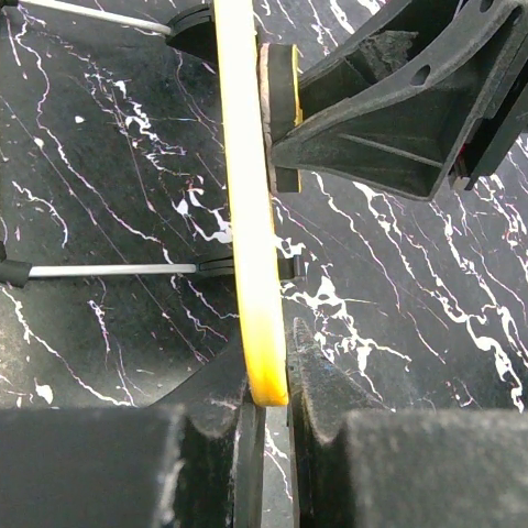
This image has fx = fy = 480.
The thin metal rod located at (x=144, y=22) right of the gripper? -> No.
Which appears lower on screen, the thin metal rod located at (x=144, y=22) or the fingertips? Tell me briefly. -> The fingertips are lower in the 2D image.
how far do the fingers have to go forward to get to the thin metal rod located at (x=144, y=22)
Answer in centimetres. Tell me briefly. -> 22.8 cm more.
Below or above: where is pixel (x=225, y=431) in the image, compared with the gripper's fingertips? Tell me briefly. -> Pixel (x=225, y=431) appears below the gripper's fingertips in the image.
